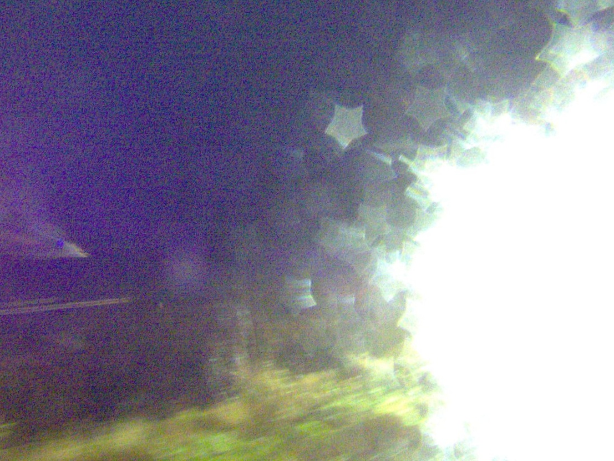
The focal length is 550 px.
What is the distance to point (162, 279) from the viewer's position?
66962 mm

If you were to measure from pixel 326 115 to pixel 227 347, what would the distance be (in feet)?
60.4

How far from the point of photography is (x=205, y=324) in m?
24.9

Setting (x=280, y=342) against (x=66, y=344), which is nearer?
(x=280, y=342)

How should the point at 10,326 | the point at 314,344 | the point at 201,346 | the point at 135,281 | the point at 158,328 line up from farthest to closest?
the point at 135,281
the point at 10,326
the point at 158,328
the point at 201,346
the point at 314,344

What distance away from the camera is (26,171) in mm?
22857

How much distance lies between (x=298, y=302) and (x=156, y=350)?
7.37 m

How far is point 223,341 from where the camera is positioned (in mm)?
19552

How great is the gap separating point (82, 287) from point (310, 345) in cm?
4819

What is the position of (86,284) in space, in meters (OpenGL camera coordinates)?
(-25.64, -6.08, -61.27)

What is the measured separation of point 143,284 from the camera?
199ft

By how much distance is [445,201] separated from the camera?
154 ft

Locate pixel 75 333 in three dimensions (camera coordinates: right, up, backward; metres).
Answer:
(-14.24, -6.09, -32.23)

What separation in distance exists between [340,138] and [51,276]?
82.2 metres

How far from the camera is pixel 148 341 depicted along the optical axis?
23.8m

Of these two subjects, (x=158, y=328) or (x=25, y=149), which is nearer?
(x=25, y=149)

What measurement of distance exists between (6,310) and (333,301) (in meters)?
21.0

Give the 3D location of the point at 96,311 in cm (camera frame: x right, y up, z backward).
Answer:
(-1360, -504, -3409)

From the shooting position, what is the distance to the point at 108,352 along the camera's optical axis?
29.6 meters

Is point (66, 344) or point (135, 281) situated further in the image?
point (135, 281)

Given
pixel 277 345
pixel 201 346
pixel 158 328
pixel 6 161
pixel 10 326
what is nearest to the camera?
pixel 277 345

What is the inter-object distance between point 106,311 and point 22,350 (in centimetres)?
971

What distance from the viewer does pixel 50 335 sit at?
35409 millimetres
